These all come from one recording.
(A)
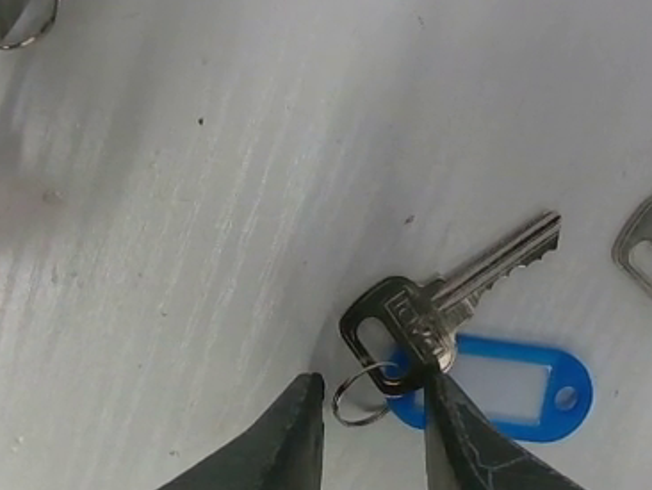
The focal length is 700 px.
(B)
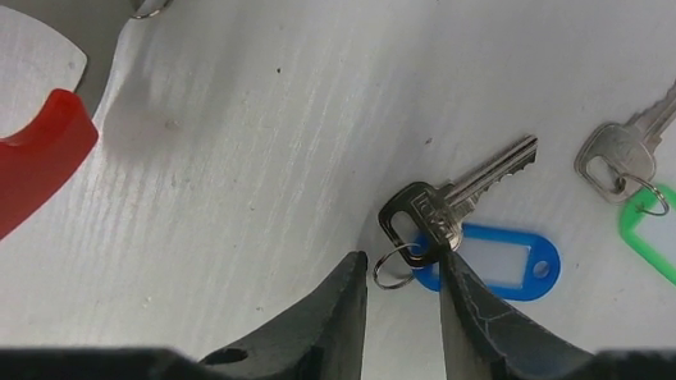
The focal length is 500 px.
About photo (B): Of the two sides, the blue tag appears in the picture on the right.
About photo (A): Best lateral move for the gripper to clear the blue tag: left.
